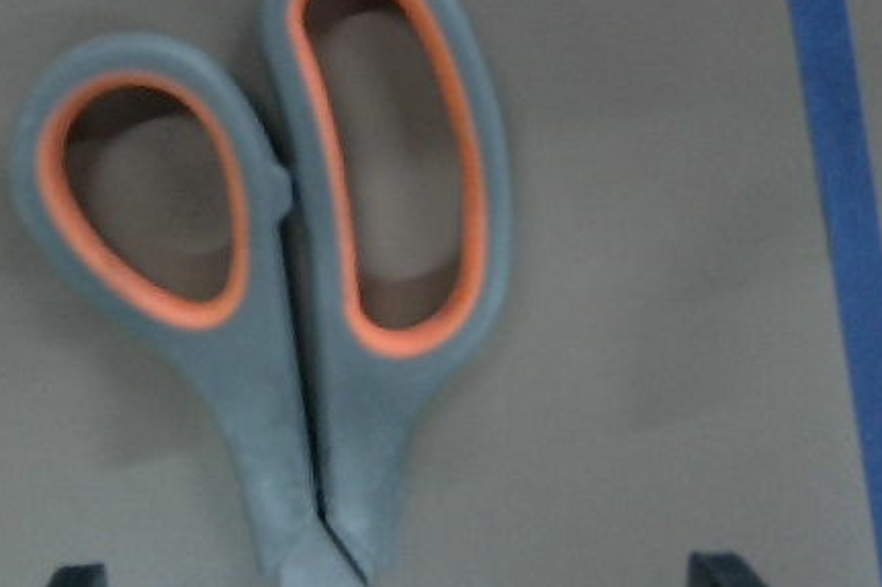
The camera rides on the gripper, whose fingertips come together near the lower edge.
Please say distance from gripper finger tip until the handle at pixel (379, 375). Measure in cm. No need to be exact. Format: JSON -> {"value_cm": 3}
